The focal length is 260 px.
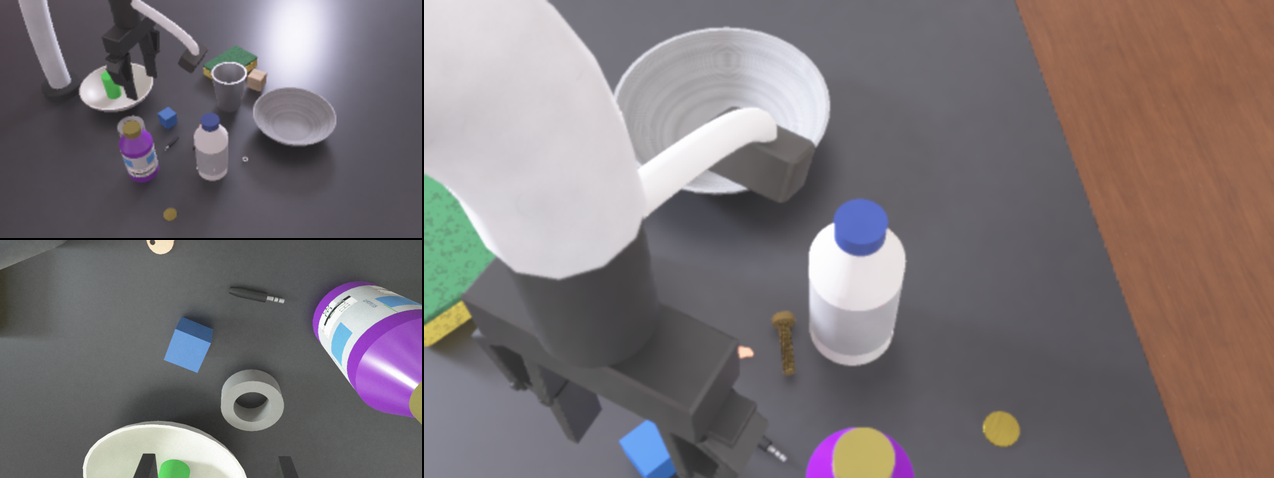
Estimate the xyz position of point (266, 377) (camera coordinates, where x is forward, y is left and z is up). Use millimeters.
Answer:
(222, -47, -16)

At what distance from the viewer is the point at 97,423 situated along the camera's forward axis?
27.1cm

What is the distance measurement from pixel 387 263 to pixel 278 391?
0.12 metres

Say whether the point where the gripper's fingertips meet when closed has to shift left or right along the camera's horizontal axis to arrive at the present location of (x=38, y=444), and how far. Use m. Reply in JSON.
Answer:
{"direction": "left", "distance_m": 0.195}

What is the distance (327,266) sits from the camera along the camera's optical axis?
0.19 m

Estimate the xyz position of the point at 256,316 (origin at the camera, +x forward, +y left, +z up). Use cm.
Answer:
(20.7, -3.6, 3.4)

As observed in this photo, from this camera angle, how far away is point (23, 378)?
0.822 feet

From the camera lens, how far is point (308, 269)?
0.19 m

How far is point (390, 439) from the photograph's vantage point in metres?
0.26

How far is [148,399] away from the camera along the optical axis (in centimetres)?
25.2

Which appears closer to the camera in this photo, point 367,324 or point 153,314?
point 367,324

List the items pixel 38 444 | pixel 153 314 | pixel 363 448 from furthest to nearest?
pixel 38 444
pixel 363 448
pixel 153 314

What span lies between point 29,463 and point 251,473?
10.10 inches

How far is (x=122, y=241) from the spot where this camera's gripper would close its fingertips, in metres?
0.17

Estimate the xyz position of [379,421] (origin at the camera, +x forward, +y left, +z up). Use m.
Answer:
(0.246, -0.158, -0.059)

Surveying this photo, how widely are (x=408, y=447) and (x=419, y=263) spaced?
179 millimetres

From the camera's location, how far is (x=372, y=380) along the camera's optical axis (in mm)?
128

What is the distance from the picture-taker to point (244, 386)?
215mm

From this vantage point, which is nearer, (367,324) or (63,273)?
(367,324)

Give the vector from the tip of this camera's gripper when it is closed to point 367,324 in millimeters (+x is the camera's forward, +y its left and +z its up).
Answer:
(6, -79, 74)

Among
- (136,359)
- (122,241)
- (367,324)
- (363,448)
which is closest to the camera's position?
(367,324)

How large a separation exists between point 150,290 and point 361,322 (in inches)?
5.73

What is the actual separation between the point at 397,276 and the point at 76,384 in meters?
0.28

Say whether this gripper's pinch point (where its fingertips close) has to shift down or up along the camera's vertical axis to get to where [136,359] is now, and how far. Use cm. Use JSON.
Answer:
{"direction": "up", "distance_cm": 5.6}

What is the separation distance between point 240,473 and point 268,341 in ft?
0.42

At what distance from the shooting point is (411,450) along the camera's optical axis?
0.854 feet

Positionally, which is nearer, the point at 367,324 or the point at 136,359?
the point at 367,324
